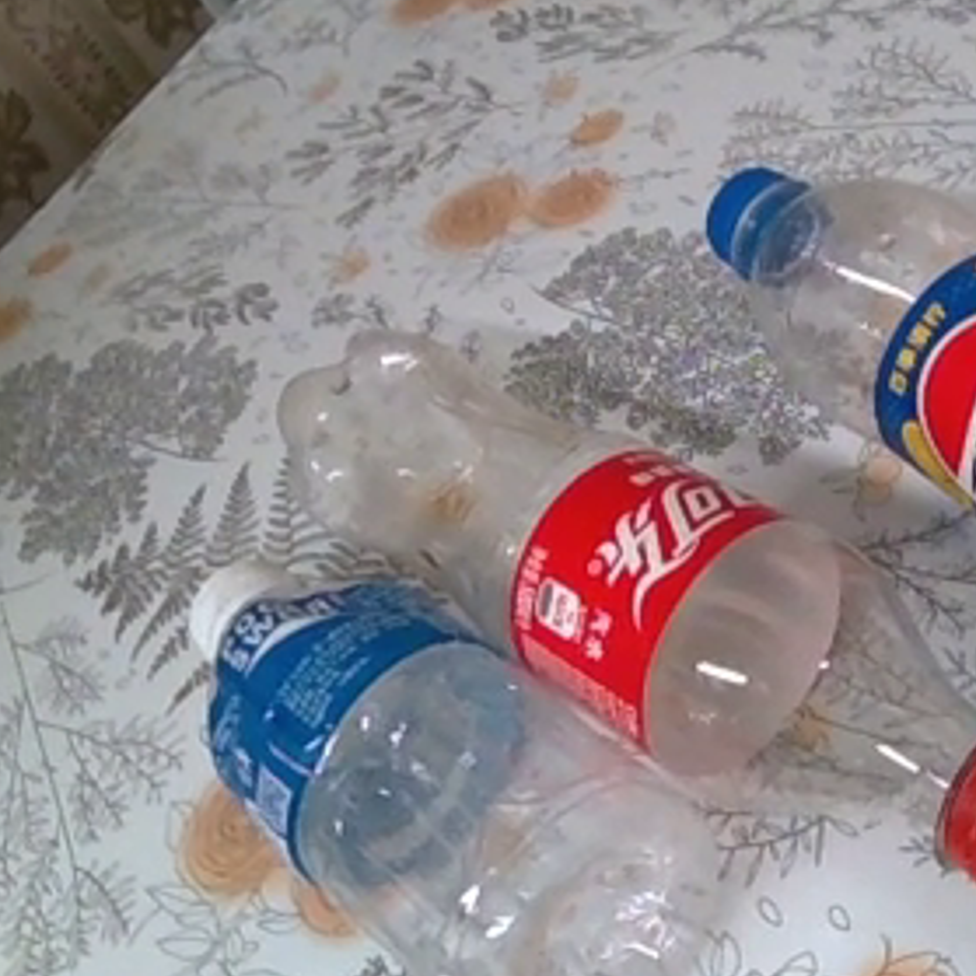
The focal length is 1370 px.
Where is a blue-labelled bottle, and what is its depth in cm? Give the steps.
Position in the image: (505, 841)
Edge pixels: (327, 893), (545, 691)
Size in the image = sqrt((545 - 327)**2 + (893 - 691)**2) = 297 px
True size ~ 6.2 cm
Distance = focal length * true size / size in the image = 1370 * 6.2 / 297 = 28.6 cm
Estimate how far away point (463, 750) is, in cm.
28.9
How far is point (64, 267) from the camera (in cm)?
61.4
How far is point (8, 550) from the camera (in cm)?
49.0
